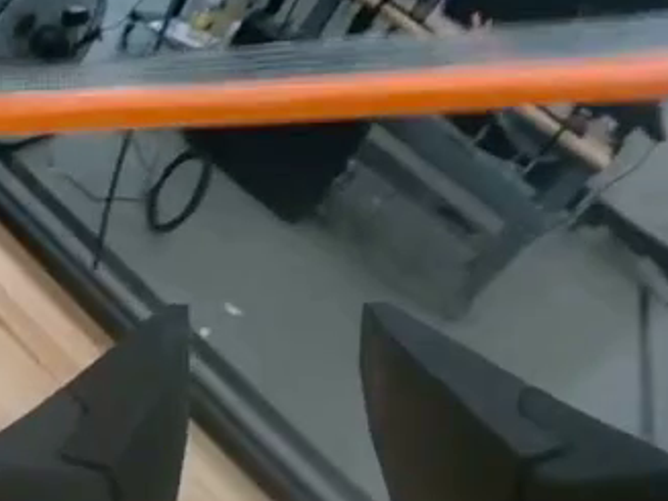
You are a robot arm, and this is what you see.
point (x=291, y=140) distance to camera	2.50m.
point (x=423, y=13) z distance from camera	2.64m.
point (x=203, y=250) or point (x=372, y=195) in front	Point (x=203, y=250).
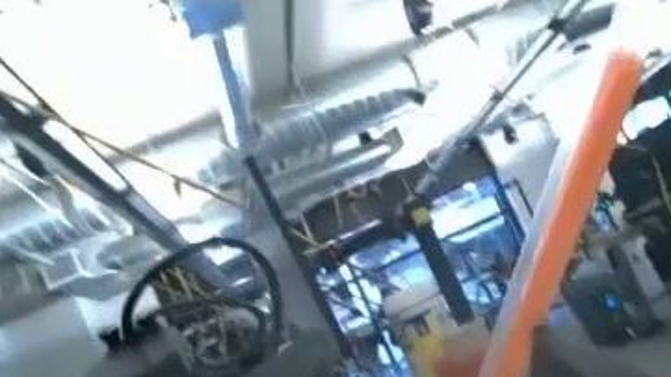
point (x=389, y=58) distance to camera	4.31m.
point (x=322, y=195) z distance from camera	4.64m.
